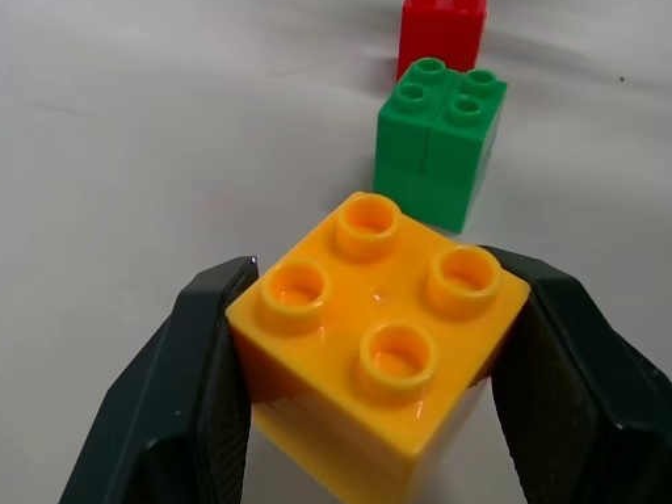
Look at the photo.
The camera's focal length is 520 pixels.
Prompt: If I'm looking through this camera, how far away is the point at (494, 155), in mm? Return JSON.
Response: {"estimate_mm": 193}

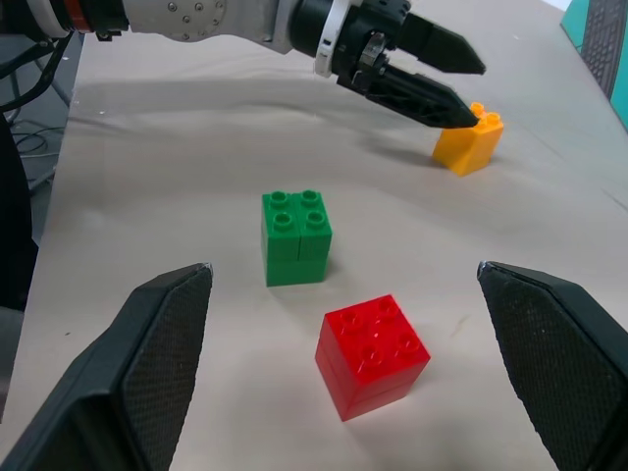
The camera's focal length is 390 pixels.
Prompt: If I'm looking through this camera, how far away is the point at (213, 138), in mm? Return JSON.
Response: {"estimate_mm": 285}

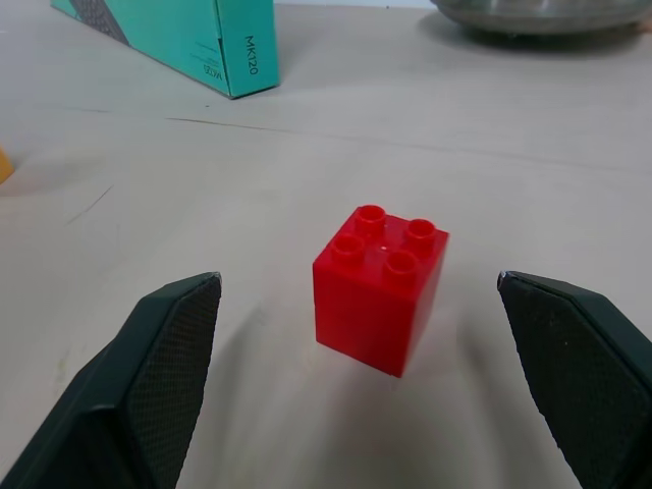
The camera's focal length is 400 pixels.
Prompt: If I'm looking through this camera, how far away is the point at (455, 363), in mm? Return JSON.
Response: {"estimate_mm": 116}

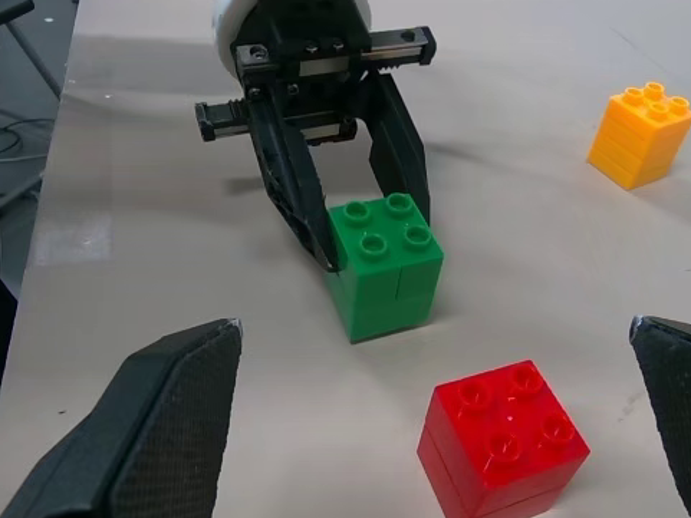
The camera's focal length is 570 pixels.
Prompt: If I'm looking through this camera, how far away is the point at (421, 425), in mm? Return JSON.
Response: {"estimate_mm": 176}

